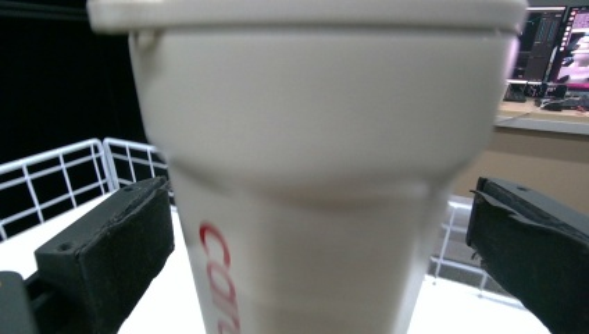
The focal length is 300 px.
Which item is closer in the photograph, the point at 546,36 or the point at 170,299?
the point at 170,299

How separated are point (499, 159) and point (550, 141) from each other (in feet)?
0.607

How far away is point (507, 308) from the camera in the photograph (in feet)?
0.556

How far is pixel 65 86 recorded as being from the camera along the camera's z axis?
103.6cm

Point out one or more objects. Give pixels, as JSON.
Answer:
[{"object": "cup", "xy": [311, 139]}]

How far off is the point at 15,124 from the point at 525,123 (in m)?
1.829

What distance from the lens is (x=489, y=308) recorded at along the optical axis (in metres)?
0.168

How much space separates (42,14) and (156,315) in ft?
3.819

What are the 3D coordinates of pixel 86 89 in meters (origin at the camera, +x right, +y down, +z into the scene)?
(-0.756, -0.280, 1.093)

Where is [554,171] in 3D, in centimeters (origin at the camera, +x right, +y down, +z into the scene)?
(107.2, 2.1, 123.1)

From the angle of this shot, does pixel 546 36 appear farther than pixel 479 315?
Yes

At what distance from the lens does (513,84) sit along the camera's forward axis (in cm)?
148.9

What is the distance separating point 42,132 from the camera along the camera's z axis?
3.295 ft

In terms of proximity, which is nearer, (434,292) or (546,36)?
(434,292)

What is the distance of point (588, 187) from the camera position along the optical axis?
1.205 metres

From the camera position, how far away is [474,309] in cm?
16.7

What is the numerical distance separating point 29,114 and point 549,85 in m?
2.137

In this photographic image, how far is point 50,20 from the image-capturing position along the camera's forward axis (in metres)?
0.959
